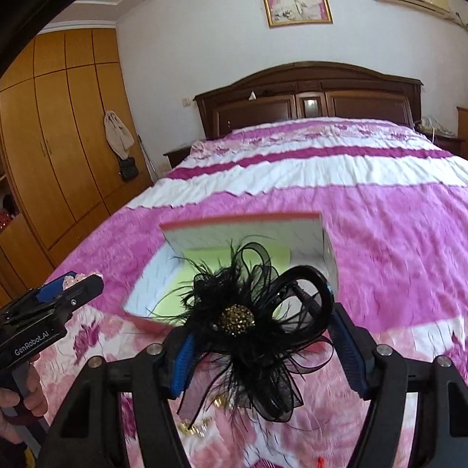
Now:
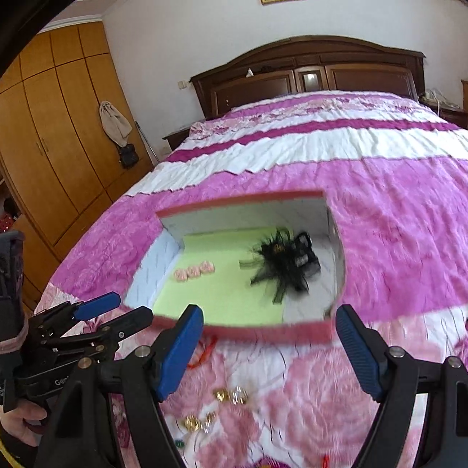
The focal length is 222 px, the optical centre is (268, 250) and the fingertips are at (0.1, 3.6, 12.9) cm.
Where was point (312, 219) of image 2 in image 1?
[308, 240]
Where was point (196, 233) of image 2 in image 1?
[195, 248]
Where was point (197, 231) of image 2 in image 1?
[197, 246]
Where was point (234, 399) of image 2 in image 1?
[231, 404]
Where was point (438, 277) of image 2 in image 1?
[426, 294]
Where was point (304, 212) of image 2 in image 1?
[301, 233]
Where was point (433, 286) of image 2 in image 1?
[420, 302]
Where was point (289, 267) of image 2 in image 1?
[285, 283]
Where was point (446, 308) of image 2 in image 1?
[433, 322]
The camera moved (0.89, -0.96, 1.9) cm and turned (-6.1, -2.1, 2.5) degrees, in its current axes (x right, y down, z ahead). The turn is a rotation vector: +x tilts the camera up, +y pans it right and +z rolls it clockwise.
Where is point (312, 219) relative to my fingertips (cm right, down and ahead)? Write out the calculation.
Same point in image 1: (308, 240)
Lens distortion: small
Corrected for the turn = (308, 240) rotated by (6.1, 2.1, -2.5) degrees = (316, 214)
Disparity in y = 214 - 219 = -5 px, too small to triangulate
Estimated depth ≈ 28.9 cm
Right of the camera ≈ 5.9 cm
Down from the camera ≈ -4.1 cm
Offset = (right, down, depth) - fingertips = (5.9, -4.1, 28.9) - (0.1, 3.6, 12.9) = (5.8, -7.7, 16.0) cm
Between the fingers? no
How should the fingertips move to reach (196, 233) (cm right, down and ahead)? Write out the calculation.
Same point in image 1: (195, 248)
Lens distortion: small
Corrected for the turn = (195, 248) rotated by (6.1, 2.1, -2.5) degrees = (203, 227)
Disparity in x = 203 - 196 = 7 px, too small to triangulate
Estimated depth ≈ 35.5 cm
Right of the camera ≈ -12.1 cm
Down from the camera ≈ -2.8 cm
Offset = (right, down, depth) - fingertips = (-12.1, -2.8, 35.5) - (0.1, 3.6, 12.9) = (-12.2, -6.4, 22.6) cm
Between the fingers? no
